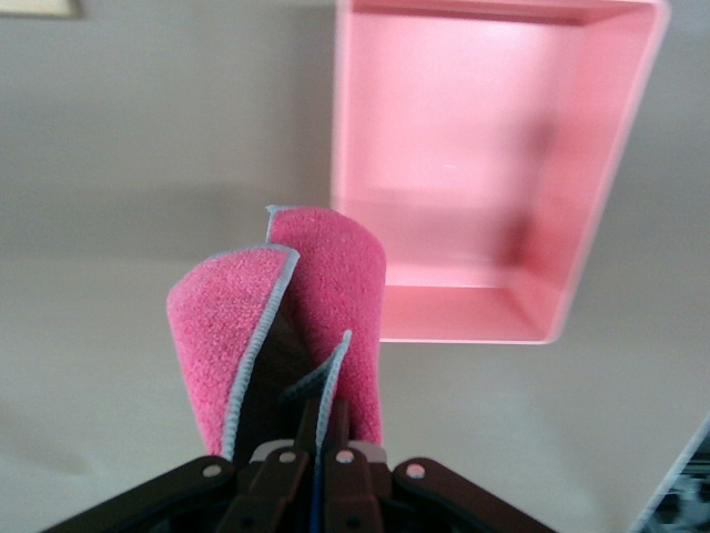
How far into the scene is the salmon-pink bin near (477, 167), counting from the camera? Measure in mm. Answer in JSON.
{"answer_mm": 469}

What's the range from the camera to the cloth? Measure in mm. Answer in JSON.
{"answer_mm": 182}

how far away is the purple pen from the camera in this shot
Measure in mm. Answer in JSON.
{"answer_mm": null}

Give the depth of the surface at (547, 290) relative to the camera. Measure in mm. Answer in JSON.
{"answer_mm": 461}

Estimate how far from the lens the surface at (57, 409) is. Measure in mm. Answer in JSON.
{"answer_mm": 617}

